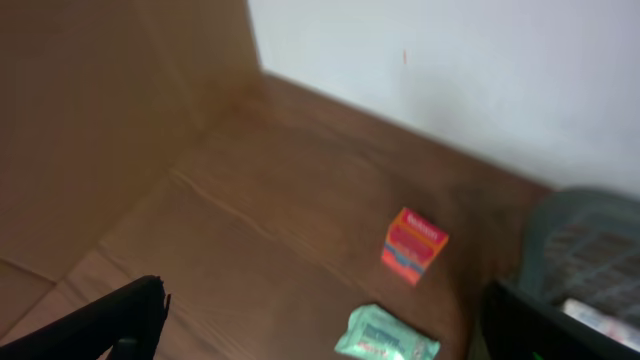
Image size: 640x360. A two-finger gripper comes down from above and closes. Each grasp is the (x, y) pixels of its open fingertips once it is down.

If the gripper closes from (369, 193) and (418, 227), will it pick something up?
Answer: No

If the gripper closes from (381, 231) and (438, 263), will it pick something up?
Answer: Yes

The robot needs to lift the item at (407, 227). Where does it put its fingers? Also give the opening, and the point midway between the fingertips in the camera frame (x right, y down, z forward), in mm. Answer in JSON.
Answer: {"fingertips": [[388, 221], [439, 262]], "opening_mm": 85, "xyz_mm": [123, 83, 442]}

